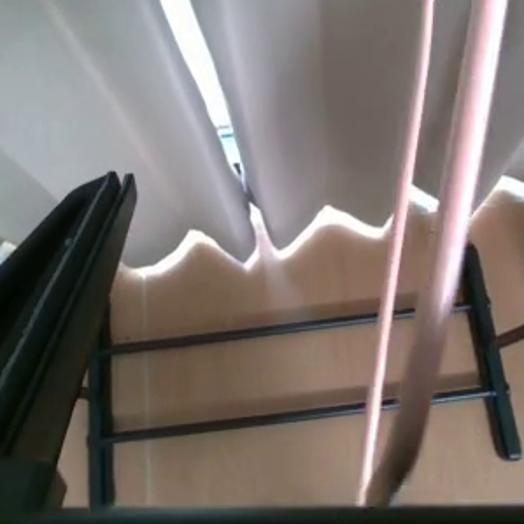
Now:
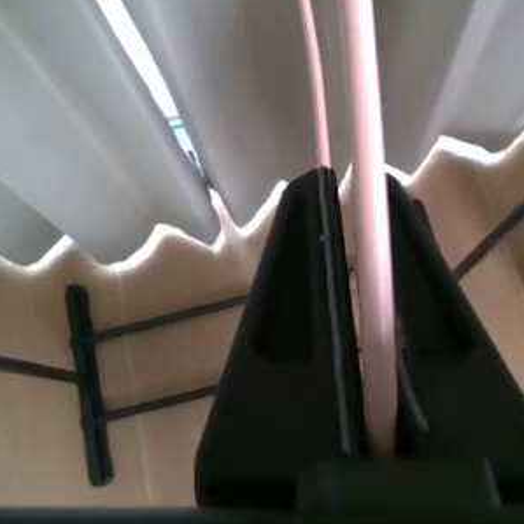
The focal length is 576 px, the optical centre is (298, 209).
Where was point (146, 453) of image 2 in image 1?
[151, 482]
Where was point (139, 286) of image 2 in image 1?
[164, 297]
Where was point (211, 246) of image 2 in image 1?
[242, 264]
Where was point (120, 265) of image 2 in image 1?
[147, 270]
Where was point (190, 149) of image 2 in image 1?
[236, 162]
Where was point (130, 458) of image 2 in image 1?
[134, 485]
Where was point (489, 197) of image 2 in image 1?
out of view
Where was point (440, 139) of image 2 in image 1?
[502, 179]
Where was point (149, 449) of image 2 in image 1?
[155, 478]
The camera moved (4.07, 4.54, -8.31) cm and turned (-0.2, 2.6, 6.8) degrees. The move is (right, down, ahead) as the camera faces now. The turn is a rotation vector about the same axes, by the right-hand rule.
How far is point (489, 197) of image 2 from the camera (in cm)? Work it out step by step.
Match in image 1: out of view, so can't triangulate
Depth by eye ≈ 127.1 cm
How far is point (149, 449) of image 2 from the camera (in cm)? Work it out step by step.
Match in image 1: (155, 478)
Lens distortion: small
Corrected for the turn = (155, 478) rotated by (0.2, -2.6, -6.8) degrees = (161, 495)
Shift in y = 495 - 449 = 46 px
Pixels from centre = 495 - 209 = 286 px
Depth = (focal length × move down - pixels from centre × move ahead) / shift = (576 × 4.54 - 286 × (-8.31)) / 46 = (2615.04 - (-2376.66)) / 46 = 4991.7 / 46 = 108.5 cm
